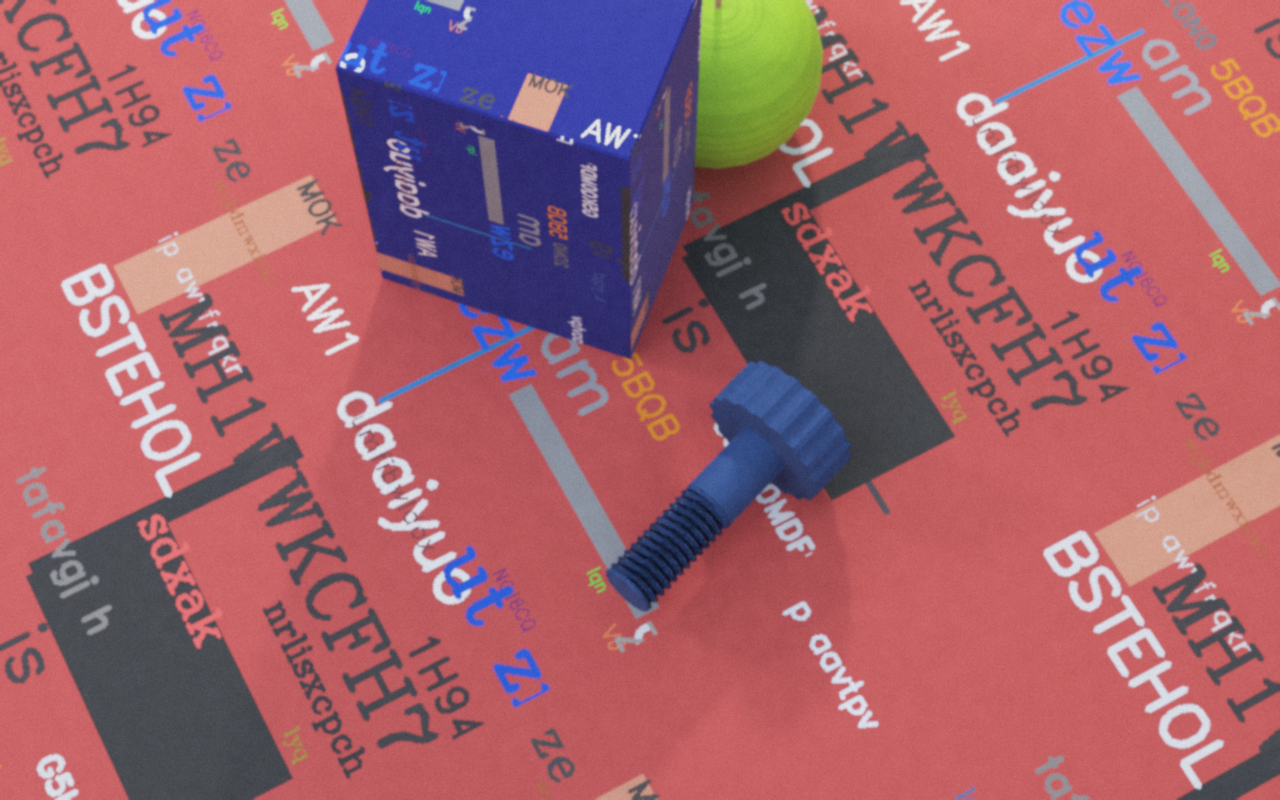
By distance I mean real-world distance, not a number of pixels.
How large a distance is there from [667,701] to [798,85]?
219 mm

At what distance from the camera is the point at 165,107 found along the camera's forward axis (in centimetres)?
86.8

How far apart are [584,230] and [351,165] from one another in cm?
14.6

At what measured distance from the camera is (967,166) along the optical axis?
33.79 inches

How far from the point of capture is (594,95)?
2.306 ft

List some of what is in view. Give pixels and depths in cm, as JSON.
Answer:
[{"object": "box", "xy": [528, 153], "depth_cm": 71.3}]

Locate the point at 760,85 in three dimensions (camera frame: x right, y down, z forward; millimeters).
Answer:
(42, -109, 802)

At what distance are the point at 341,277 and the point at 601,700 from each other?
0.605ft

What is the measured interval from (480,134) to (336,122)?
0.167m

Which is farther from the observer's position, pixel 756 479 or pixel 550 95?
pixel 756 479

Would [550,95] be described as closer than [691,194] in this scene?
Yes

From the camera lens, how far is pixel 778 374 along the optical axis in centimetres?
77.5

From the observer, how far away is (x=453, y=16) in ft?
2.343

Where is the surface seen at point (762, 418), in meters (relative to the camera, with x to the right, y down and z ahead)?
(0.040, 0.006, 0.766)

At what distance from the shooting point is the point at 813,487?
77.8 cm

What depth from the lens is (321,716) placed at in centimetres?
77.4

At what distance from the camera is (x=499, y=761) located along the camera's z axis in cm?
76.8

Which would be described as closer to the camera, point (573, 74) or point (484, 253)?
point (573, 74)
